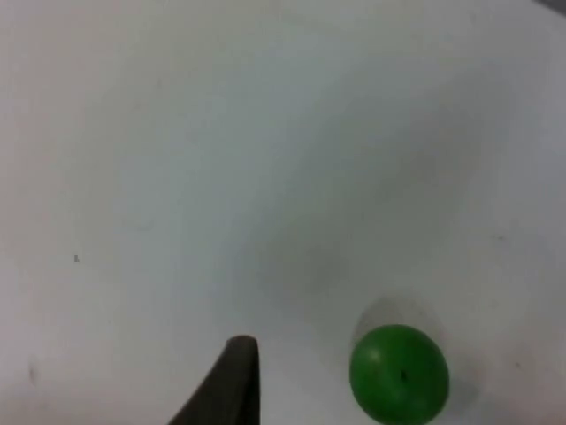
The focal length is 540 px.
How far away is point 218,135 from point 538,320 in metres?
0.190

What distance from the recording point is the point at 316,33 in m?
0.314

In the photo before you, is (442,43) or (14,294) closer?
(14,294)

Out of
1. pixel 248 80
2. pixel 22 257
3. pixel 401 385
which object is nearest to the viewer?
pixel 401 385

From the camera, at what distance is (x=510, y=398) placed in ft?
0.850

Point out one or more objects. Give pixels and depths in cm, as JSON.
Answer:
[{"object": "green ball", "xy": [399, 374], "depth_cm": 22.6}]

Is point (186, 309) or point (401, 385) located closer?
point (401, 385)

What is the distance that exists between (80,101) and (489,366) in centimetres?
25.8

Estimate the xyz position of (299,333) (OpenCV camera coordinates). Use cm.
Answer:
(0.9, 5.3, 27.0)

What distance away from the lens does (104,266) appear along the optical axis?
281mm

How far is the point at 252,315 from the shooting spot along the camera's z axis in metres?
0.273

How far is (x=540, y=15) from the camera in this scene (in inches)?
12.32

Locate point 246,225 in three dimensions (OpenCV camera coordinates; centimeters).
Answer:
(-1.9, -0.1, 28.5)

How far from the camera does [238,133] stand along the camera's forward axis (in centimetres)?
29.9

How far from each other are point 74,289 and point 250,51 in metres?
0.163

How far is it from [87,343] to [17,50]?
17.6 centimetres

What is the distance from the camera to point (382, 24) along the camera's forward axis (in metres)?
0.315

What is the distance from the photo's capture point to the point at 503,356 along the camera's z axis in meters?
0.264
